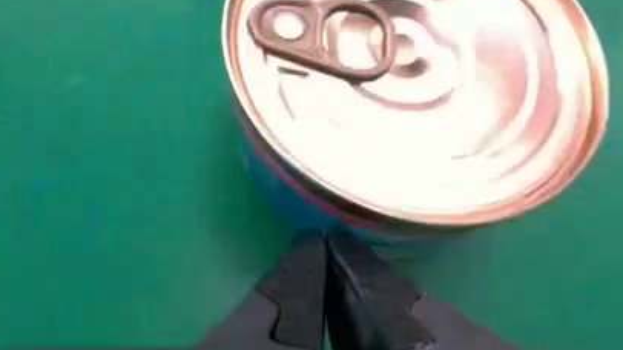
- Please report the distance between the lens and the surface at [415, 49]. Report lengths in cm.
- Depth: 11.9 centimetres.
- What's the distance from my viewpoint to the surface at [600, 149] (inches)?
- Around 6.4 inches.
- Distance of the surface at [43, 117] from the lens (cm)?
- Roughly 13.6 centimetres from the viewpoint.
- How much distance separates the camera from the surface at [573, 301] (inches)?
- About 5.6 inches from the camera.
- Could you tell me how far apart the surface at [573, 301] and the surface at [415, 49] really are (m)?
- It's about 0.083 metres.
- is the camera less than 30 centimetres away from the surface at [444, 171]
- yes
